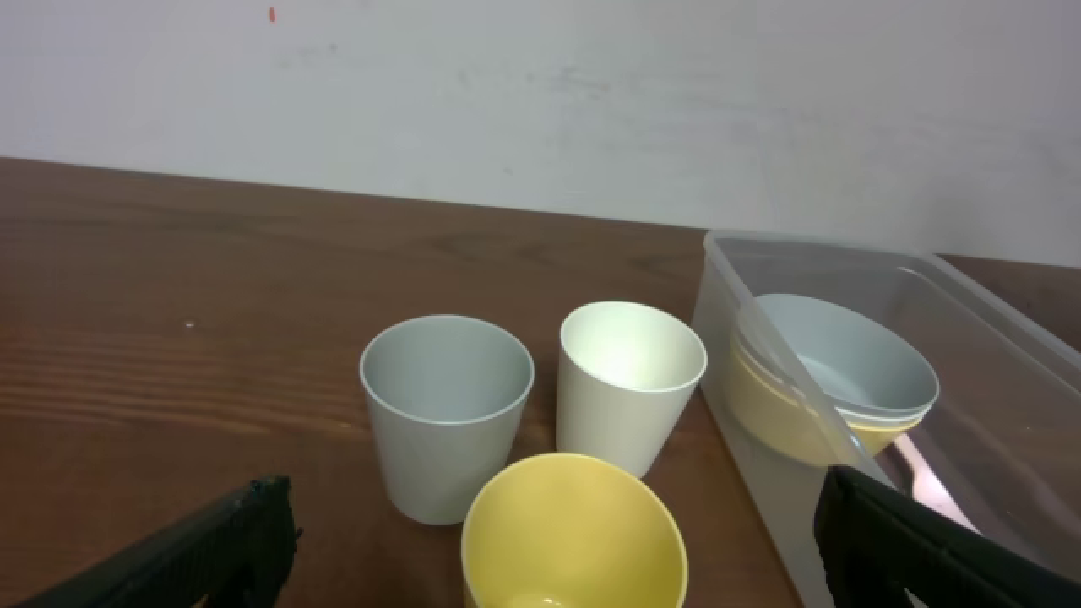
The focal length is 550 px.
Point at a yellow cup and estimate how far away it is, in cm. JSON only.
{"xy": [571, 541], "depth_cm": 22.6}
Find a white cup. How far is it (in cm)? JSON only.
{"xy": [632, 352], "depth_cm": 32.1}
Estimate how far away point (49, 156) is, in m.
0.553
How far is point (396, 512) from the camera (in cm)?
27.7
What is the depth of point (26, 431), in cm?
28.6
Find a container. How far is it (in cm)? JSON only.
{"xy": [997, 436], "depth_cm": 33.7}
